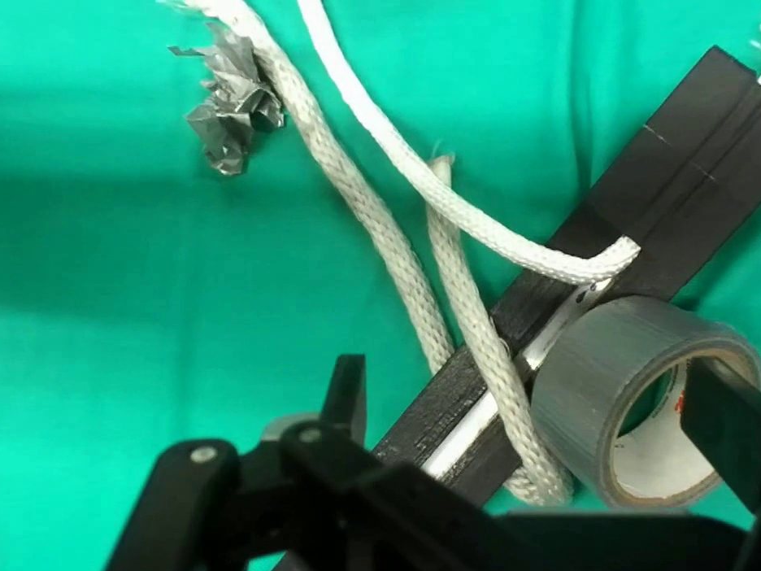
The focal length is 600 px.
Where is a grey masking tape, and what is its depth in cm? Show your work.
Pixel: (628, 348)
Edges: (595, 492), (685, 311)
Apparent size = √((685 - 595)² + (492 - 311)²) = 202 px
Physical size ≈ 9.2 cm
Depth = focal length × physical size / apparent size = 600 × 9.2 / 202 = 27.3 cm
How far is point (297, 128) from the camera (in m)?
0.37
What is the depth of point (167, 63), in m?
0.39
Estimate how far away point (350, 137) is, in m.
0.36
